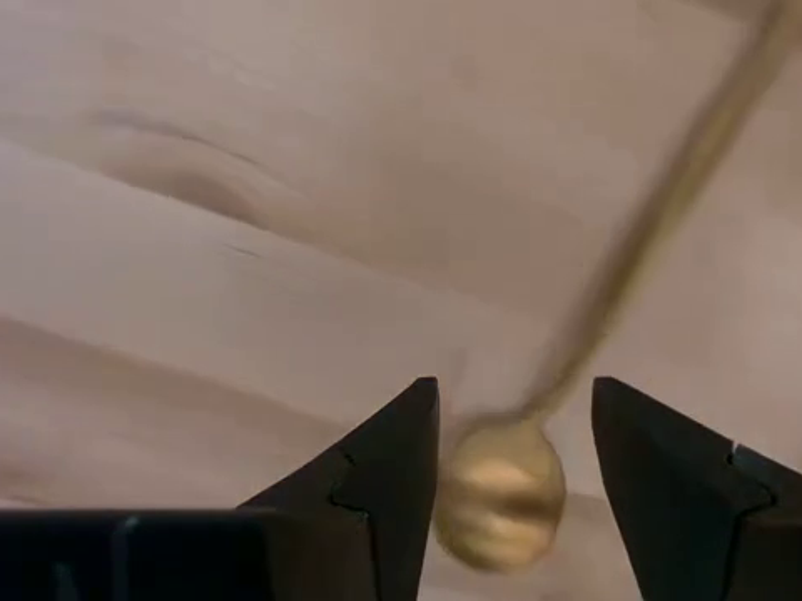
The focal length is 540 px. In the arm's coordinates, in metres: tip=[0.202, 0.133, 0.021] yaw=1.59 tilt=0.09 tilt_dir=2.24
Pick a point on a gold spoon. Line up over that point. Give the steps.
Gold spoon: pixel (500, 503)
Where the gripper would land: (502, 329)
Gap right in the image ~ -0.001 m
Gap up in the image ~ -0.047 m
Image right, in the arm's axes = (cos(yaw), sin(yaw)) = (cos(1.59), sin(1.59)) = (-0.019, 1.000)
Image up, in the arm's axes = (-sin(yaw), cos(yaw)) = (-1.000, -0.019)
Move = gap right * image right + gap up * image up = -0.001 * (-0.019, 1.000) + (-0.047) * (-1.000, -0.019) = (0.047, 0.000) m
Target = tip + move = (0.202, 0.133) + (0.047, 0.000) = (0.249, 0.133) m
Distance to move = sqrt(0.047**2 + 0.000**2) = 0.047 m
Lined up to begin with (within 0.02 m)? 0.047 >= 0.02, so no
